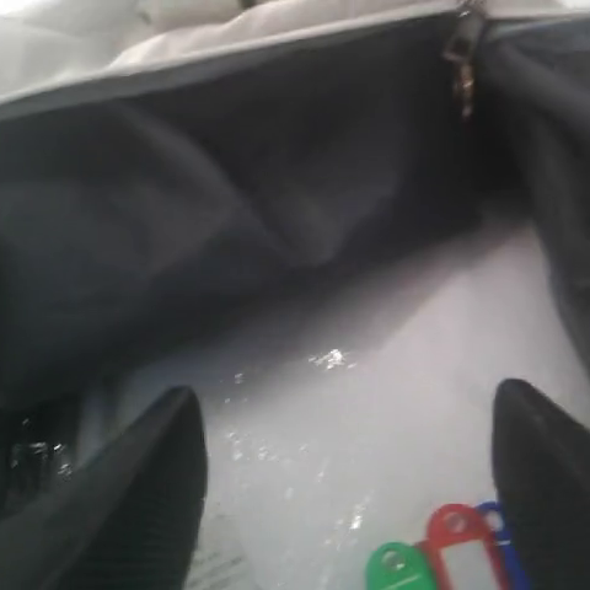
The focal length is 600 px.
Point to any tags. Answer: <443, 559>
